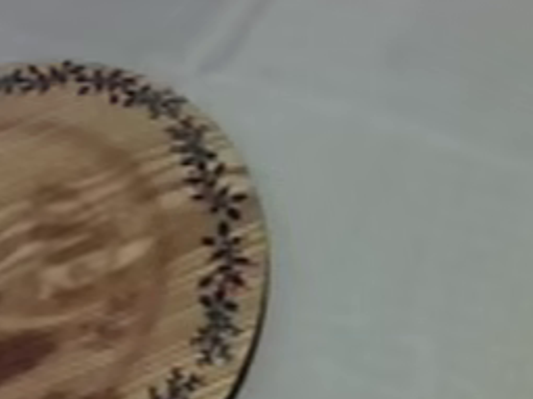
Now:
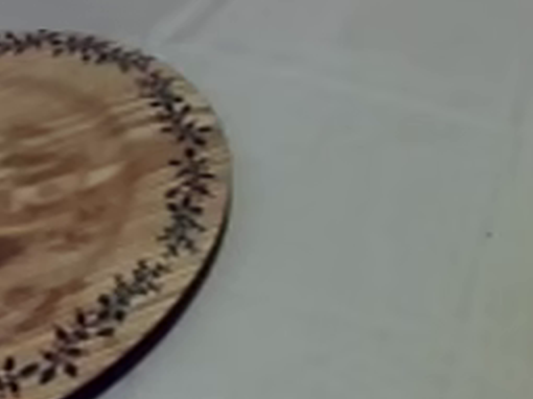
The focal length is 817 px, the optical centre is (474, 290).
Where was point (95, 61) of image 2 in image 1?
[123, 103]
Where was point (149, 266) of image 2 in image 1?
[183, 376]
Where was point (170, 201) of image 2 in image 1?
[203, 293]
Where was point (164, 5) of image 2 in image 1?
[199, 18]
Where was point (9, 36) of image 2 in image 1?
[32, 70]
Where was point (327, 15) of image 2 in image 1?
[376, 28]
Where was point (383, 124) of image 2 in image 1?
[433, 177]
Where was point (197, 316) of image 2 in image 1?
out of view
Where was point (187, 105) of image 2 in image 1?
[220, 164]
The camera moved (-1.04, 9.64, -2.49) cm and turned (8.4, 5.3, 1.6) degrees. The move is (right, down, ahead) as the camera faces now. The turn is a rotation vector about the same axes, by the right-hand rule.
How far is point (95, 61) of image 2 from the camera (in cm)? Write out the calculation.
In image 1: (123, 103)
Lens distortion: too large to triangulate
Depth ≈ 42.5 cm
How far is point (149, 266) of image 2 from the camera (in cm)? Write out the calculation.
In image 1: (183, 376)
Lens distortion: too large to triangulate
Depth ≈ 33.0 cm
